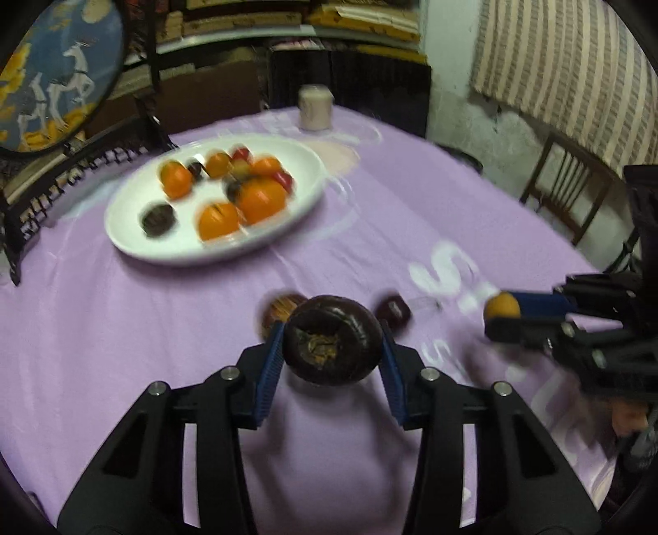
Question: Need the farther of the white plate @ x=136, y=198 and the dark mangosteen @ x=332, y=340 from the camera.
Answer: white plate

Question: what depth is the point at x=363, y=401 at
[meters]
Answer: 0.13

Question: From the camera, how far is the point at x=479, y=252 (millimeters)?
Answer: 223

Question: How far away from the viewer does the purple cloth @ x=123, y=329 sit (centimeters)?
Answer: 14

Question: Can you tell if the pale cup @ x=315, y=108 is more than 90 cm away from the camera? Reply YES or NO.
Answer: NO

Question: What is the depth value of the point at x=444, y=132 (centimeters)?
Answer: 135

